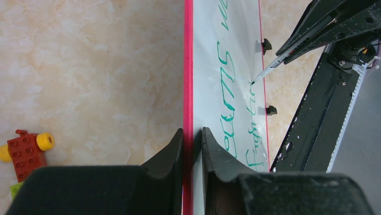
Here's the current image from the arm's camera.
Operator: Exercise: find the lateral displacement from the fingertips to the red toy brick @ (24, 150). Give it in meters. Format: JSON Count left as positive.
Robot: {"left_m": 0.244}
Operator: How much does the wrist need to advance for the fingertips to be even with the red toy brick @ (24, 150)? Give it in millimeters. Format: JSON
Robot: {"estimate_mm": 49}
